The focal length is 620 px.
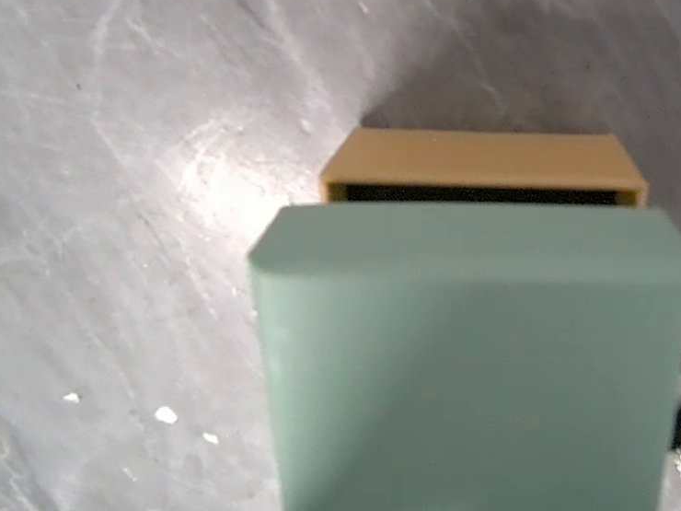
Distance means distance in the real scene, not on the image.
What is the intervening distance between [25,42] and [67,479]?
0.100 metres

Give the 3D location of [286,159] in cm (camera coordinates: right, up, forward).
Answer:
(-0.9, 1.7, 12.2)

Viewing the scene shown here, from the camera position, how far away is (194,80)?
119 mm

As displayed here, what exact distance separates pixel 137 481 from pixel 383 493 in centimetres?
10.4

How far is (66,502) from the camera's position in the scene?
0.575ft

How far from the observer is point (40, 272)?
0.145 m

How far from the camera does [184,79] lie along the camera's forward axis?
11.9cm

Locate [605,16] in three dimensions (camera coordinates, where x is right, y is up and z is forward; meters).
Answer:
(0.045, 0.038, 0.097)

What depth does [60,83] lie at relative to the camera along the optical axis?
0.125 m

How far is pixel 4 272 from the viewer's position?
0.482ft

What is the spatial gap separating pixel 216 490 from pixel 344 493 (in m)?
0.090

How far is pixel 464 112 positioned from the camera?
11.0 centimetres

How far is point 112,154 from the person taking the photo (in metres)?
0.129

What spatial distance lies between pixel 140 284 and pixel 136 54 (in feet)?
0.150

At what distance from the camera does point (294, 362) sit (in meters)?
0.076

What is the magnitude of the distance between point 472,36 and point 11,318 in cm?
11.6

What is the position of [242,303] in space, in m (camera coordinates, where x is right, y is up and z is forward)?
(-0.019, -0.009, 0.138)
